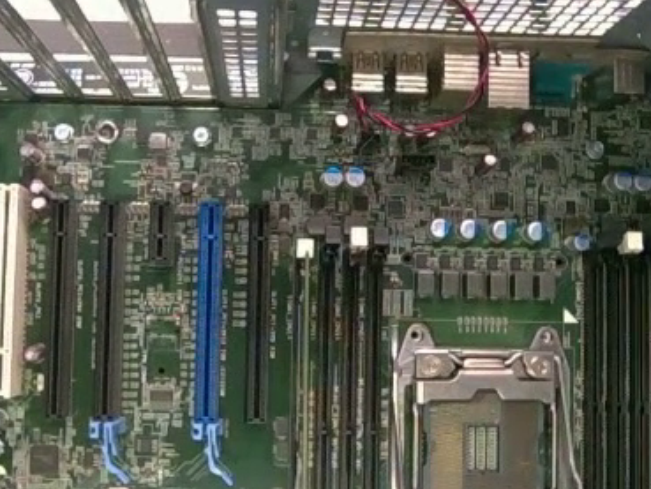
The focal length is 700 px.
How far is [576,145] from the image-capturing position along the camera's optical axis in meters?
0.315

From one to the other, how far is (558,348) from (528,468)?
5.3 cm

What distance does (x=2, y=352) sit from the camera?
270 millimetres

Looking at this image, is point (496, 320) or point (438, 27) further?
point (496, 320)

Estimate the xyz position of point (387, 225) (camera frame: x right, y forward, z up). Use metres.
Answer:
(0.026, 0.304, 0.008)

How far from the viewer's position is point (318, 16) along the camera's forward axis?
26.4cm

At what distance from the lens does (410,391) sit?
0.964ft

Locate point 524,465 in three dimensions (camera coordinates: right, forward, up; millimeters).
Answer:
(85, 295, -94)

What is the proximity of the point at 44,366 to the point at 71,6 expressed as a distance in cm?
15.0

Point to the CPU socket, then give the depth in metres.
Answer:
[489,445], 0.295 metres

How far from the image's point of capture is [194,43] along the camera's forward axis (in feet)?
0.778

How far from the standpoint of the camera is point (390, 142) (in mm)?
307

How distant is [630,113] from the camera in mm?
319

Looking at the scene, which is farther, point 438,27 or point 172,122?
point 172,122

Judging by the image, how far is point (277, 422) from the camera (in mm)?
290

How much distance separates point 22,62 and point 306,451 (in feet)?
0.622

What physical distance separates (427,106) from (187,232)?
0.385 feet
